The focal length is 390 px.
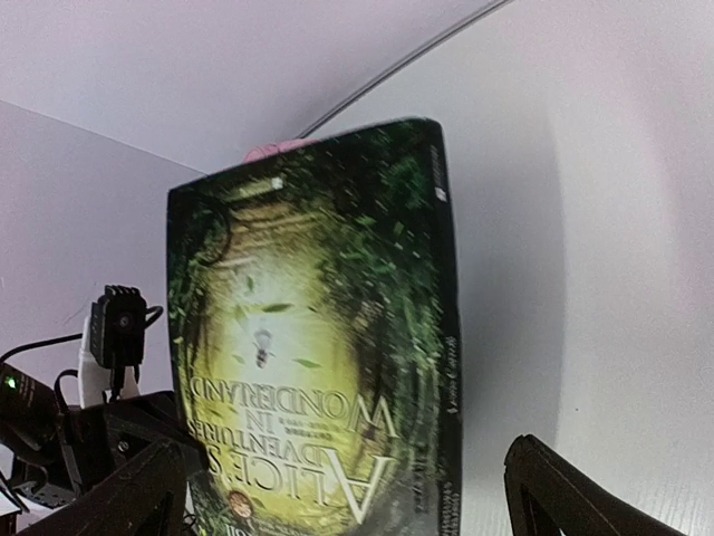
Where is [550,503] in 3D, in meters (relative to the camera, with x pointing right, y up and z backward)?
(0.049, -0.057, -0.073)

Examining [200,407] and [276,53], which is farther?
[276,53]

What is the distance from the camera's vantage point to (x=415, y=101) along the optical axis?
412mm

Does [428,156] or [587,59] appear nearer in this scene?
[428,156]

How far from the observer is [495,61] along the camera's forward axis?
324 millimetres

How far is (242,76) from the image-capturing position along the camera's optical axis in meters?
0.540

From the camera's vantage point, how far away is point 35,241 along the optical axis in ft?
1.977

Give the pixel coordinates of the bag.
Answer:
(273, 149)

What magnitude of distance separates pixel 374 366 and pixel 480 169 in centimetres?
23.3

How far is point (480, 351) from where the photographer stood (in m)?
0.268

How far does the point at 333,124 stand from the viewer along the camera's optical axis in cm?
55.6

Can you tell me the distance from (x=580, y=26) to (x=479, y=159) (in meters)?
0.161

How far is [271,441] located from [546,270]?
0.671 feet

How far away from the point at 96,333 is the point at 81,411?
5.3cm

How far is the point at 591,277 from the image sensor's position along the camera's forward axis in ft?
0.699

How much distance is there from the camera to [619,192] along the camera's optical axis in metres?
0.207

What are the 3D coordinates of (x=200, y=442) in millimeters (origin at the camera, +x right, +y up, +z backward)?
(-82, -96, -186)

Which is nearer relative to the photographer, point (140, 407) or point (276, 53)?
point (140, 407)
